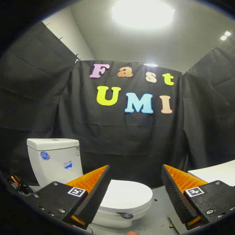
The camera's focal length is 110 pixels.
If I'm looking through this camera, how far away is the white tank located at 54,160? Close to 43 cm.
Compared with the spot at 214,168, is the spot at 143,84 closer to the camera? Nope.
depth from camera for the spot at 154,167 That's 107 cm.
What's the camera depth reading for the spot at 76,99? 138 cm.
